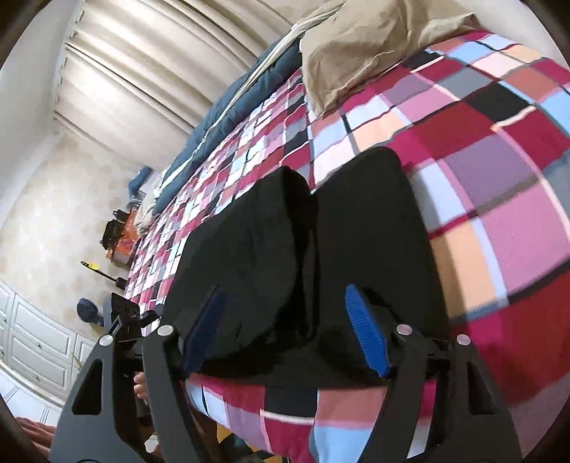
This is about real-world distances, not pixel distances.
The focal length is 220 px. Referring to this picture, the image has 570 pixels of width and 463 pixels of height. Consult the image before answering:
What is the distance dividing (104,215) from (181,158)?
1.620 metres

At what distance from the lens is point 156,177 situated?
2036 mm

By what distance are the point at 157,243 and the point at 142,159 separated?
1.590 metres

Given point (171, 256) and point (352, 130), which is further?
point (171, 256)

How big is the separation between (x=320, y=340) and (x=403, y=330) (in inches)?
3.31

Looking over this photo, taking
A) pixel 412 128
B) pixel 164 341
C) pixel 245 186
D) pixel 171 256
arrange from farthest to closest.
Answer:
1. pixel 171 256
2. pixel 245 186
3. pixel 412 128
4. pixel 164 341

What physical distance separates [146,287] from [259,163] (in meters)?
0.640

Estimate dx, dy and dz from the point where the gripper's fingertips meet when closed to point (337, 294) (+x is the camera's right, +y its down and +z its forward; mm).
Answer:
(35, 8, 16)

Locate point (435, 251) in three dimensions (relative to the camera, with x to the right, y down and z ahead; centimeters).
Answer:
(9.9, 1.4, 12.0)

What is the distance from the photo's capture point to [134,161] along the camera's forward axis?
6.197 feet

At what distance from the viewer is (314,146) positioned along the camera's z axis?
32.2cm

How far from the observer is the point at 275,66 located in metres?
0.688

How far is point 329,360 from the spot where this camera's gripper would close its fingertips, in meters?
0.062

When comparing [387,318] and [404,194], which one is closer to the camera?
[387,318]

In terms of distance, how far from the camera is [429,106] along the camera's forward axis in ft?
0.575

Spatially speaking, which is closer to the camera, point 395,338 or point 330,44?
point 395,338

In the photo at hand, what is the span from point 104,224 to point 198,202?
207.3 centimetres

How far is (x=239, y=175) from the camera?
51.1cm

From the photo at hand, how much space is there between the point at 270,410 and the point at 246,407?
0.040m

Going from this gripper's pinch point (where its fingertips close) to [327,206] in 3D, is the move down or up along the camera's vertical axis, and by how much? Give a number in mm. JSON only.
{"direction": "up", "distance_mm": 56}

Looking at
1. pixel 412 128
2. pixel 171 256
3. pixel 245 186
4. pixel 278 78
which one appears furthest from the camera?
pixel 278 78

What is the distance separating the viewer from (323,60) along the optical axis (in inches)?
11.85

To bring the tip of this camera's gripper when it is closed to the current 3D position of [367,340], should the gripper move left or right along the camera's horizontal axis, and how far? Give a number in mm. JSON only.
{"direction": "right", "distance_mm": 33}

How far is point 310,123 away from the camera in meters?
0.377

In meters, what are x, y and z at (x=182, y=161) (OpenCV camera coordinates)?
(-0.572, -0.379, 1.083)

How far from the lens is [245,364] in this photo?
167 millimetres

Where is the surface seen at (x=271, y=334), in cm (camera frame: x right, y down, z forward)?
(-1.1, 8.3, 16.0)
